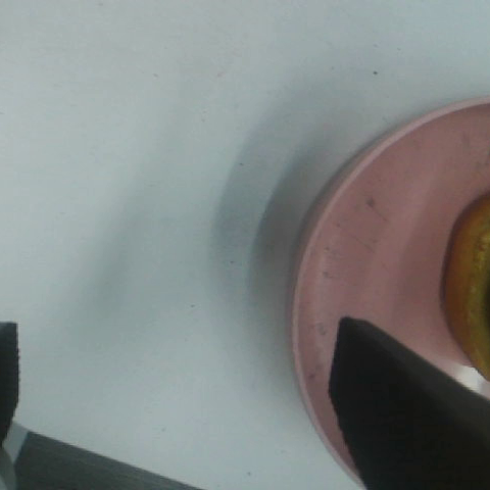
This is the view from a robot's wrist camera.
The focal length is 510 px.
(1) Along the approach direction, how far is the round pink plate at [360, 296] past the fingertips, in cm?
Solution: 12.7 cm
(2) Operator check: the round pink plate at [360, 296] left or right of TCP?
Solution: right
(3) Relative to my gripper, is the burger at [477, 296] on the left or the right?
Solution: right
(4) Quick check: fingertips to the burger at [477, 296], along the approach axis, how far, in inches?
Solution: 4.3 in
